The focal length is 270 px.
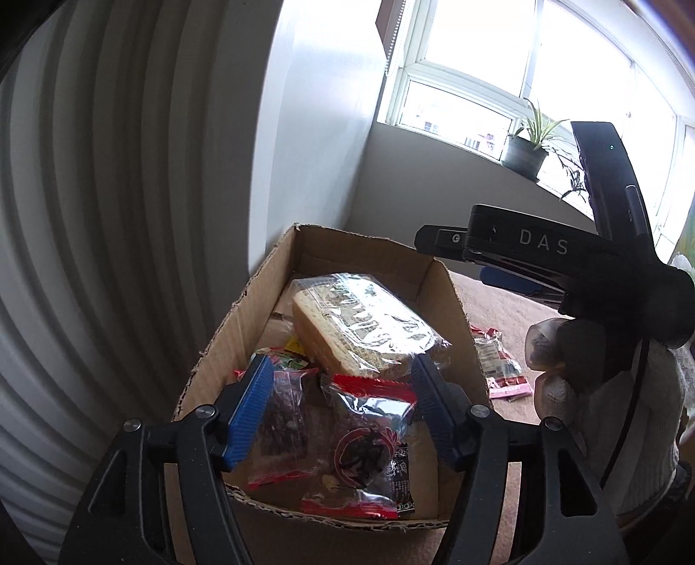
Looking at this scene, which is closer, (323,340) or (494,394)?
(323,340)

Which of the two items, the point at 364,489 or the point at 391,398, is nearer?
the point at 364,489

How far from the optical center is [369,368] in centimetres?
15.5

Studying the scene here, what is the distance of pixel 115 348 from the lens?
0.202 metres

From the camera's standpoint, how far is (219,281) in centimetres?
21.5

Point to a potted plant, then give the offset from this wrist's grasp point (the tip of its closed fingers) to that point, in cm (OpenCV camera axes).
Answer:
[527, 147], offset (56.7, -46.5, 45.5)

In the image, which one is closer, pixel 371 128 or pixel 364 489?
pixel 364 489

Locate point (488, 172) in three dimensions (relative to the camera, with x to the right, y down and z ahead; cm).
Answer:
(44.2, -35.1, 66.4)

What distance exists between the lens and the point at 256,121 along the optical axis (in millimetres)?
133

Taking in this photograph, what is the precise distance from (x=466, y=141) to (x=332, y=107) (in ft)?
4.384

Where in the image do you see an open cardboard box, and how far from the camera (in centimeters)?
[451, 300], 23.4 centimeters

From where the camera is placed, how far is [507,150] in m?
0.661

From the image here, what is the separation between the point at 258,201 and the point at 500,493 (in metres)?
0.203

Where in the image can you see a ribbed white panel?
(65, 217)

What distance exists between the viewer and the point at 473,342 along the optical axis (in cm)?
18.1

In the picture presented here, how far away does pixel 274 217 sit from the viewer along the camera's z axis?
23.6 centimetres

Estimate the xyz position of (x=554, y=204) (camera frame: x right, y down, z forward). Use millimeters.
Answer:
(701, -278, 647)

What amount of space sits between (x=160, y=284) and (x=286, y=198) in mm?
164

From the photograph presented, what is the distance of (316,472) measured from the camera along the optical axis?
12.8cm

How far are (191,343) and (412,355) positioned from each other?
26.2 centimetres
